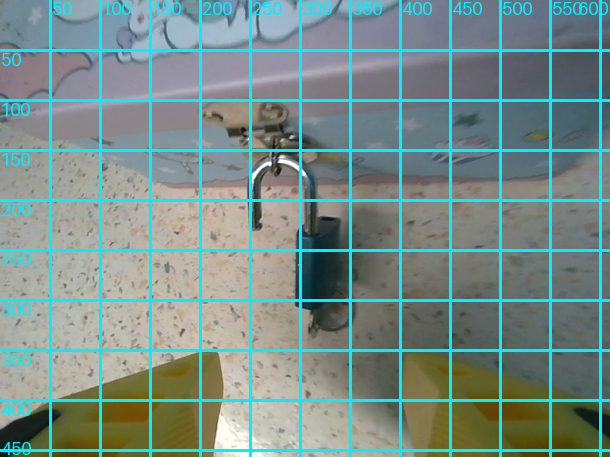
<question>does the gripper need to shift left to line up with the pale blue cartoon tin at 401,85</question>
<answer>nope</answer>
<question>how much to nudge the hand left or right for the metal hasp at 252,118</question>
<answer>left: 0.014 meters</answer>
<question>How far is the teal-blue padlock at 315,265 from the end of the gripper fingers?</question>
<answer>approx. 0.032 meters</answer>
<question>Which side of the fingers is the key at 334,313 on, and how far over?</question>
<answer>right: 0.008 meters</answer>
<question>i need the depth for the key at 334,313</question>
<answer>approx. 0.136 meters</answer>
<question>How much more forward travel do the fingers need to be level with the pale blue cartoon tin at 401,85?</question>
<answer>approx. 0.009 meters</answer>
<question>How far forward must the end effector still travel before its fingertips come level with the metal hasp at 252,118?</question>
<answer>approx. 0.024 meters</answer>
